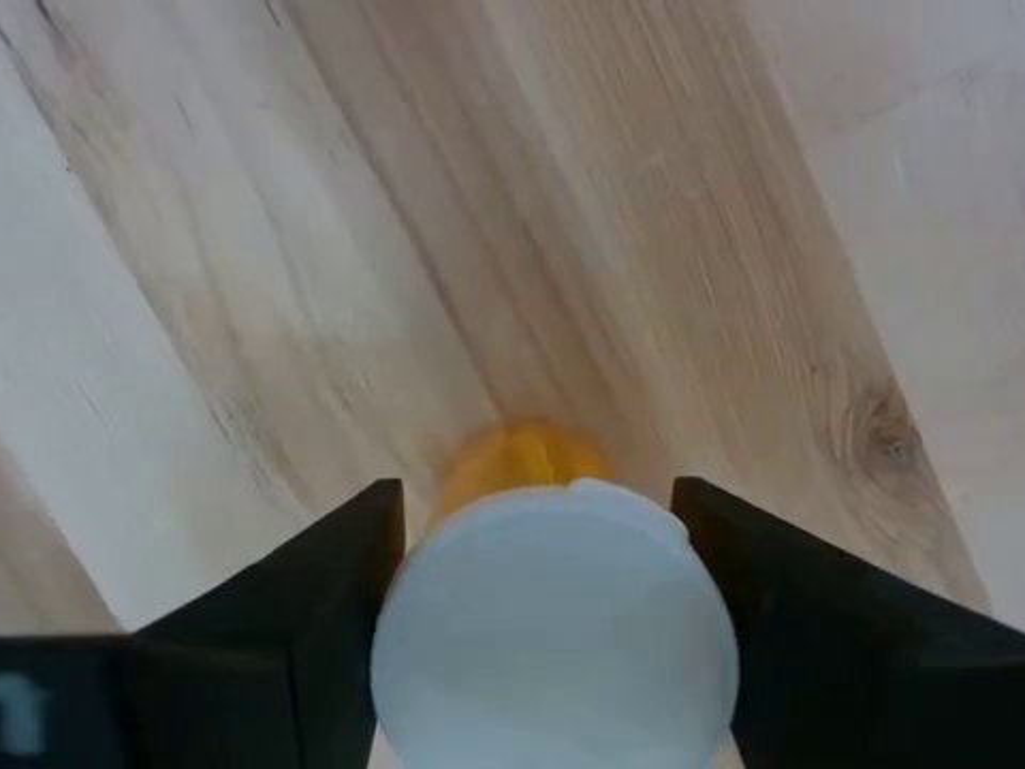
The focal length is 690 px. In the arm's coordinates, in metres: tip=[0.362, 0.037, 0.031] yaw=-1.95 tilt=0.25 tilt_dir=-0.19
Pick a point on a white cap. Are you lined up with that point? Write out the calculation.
White cap: pixel (554, 620)
Going straight down, the gripper lands at: (547, 512)
Offset right in the image ≈ 0.000 m
Offset up in the image ≈ -0.005 m
Image right, in the arm's axes = (cos(yaw), sin(yaw)) = (cos(-1.95), sin(-1.95)) = (-0.370, -0.929)
Image up, in the arm's axes = (-sin(yaw), cos(yaw)) = (0.929, -0.370)
Move = offset right * image right + offset up * image up = 0.000 * (-0.370, -0.929) + (-0.005) * (0.929, -0.370) = (-0.005, 0.002) m
Target = tip + move = (0.362, 0.037) + (-0.005, 0.002) = (0.357, 0.039) m
Length of the move = sqrt((-0.005)^2 + 0.002^2) = 0.005 m
Lined up (within 0.02 m)? 0.005 < 0.02, so yes
